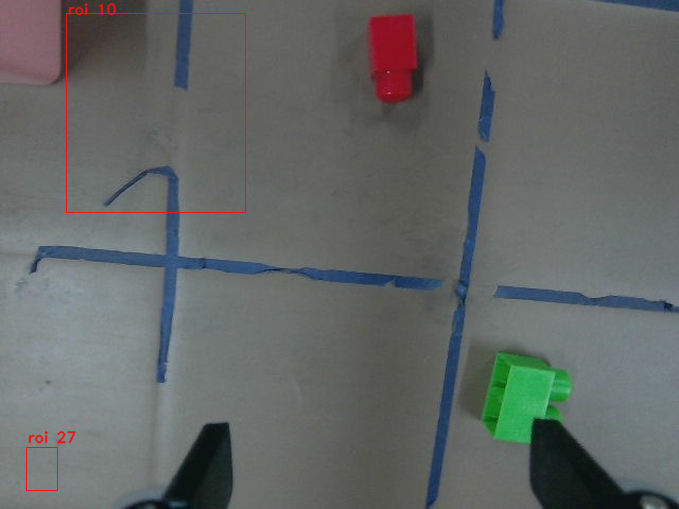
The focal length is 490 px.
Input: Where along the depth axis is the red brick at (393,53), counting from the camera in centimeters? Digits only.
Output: 34.9
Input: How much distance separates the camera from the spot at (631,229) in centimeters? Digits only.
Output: 40.8
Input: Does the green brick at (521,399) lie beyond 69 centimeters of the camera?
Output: no
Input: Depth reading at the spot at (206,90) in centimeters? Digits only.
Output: 37.9
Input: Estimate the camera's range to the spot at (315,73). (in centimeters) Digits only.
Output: 38.1
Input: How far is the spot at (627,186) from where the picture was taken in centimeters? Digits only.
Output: 40.3
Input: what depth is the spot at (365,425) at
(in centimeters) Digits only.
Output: 42.4
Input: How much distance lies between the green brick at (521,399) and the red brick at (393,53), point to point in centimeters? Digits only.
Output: 28.0
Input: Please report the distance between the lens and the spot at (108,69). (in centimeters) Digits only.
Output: 37.4
